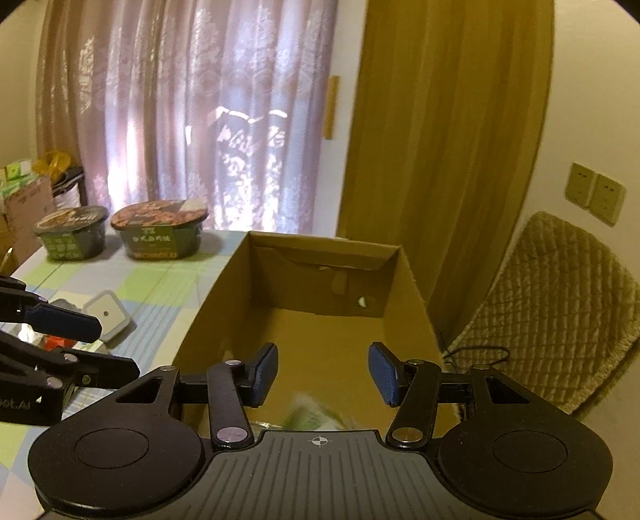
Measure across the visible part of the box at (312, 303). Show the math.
Real size ≈ 19.8 cm
Endpoints: (304, 393), (319, 238)
Apparent size = √((319 − 304)² + (393 − 238)²) = 156 px
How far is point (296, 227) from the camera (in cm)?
157.0
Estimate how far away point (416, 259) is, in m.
0.74
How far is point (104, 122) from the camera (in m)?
1.12
